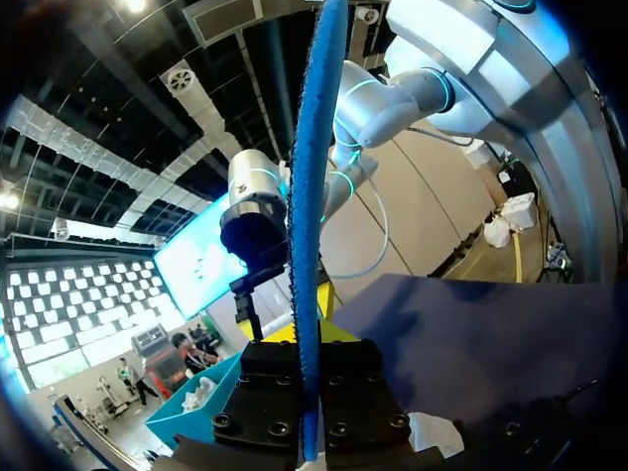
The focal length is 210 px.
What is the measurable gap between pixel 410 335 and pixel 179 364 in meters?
3.16

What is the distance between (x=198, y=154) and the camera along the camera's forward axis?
4.77 m

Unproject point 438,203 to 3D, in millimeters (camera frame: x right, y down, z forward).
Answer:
(1471, -383, 2162)

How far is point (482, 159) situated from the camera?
190.2 cm

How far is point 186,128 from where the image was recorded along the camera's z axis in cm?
432.4

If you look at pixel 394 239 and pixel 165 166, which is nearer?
pixel 394 239

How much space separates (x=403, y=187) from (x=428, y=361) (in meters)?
2.21

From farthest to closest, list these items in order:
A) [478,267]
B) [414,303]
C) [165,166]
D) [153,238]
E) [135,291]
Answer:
[153,238] > [135,291] > [165,166] > [478,267] > [414,303]

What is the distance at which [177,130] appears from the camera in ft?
13.58

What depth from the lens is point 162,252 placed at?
4.745ft

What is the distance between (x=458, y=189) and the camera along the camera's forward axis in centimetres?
214.4

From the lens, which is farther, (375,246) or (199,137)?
(199,137)

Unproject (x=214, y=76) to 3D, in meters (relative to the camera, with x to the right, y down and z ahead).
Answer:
(-2.452, -3.979, 3.672)

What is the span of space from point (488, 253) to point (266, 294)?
8.390 ft

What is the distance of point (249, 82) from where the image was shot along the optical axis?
14.121 ft

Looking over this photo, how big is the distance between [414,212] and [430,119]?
1.88 metres

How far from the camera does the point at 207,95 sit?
13.072ft

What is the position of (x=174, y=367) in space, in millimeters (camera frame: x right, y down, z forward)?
(-1968, 1847, 2019)

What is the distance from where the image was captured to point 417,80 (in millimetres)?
326

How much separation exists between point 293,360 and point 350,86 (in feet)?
1.34

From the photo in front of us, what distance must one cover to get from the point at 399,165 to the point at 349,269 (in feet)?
4.36

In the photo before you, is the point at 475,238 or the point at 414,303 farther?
the point at 475,238

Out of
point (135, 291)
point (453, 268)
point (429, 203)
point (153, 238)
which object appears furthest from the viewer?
point (153, 238)
